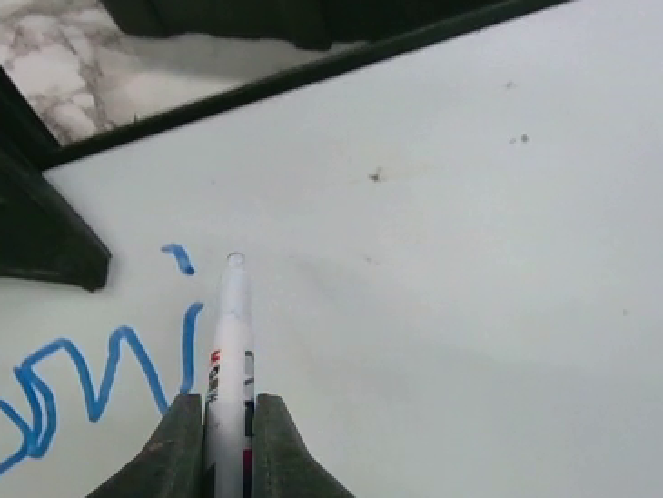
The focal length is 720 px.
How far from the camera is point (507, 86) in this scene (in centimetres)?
20.5

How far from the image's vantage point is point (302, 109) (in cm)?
20.4

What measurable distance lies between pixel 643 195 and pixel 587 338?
0.05m

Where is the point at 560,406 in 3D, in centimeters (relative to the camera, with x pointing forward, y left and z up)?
(23.4, -7.4, -5.1)

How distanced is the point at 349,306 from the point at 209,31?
0.934 ft

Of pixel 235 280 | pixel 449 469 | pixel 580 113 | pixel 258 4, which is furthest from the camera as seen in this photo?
pixel 258 4

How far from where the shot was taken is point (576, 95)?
0.683 feet

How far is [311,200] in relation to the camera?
0.21 meters

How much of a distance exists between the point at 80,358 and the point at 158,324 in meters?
0.03

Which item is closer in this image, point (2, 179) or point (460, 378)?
point (2, 179)

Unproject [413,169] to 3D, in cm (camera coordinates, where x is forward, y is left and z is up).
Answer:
(20.9, -2.3, 2.2)

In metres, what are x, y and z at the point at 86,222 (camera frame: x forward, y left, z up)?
(0.209, 0.073, 0.008)

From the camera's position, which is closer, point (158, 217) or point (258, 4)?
point (158, 217)

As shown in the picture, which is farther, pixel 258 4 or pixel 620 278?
pixel 258 4

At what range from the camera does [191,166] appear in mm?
206

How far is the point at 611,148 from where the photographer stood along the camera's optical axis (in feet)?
0.70

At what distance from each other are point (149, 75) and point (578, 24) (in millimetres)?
313

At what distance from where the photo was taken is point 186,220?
0.21 m

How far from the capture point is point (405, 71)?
20.2 cm

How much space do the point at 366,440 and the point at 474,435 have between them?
0.04 meters

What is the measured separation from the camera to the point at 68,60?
1.529ft

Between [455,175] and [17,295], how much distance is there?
0.14 meters

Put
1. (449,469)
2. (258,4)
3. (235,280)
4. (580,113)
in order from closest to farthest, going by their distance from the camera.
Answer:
(235,280) < (580,113) < (449,469) < (258,4)
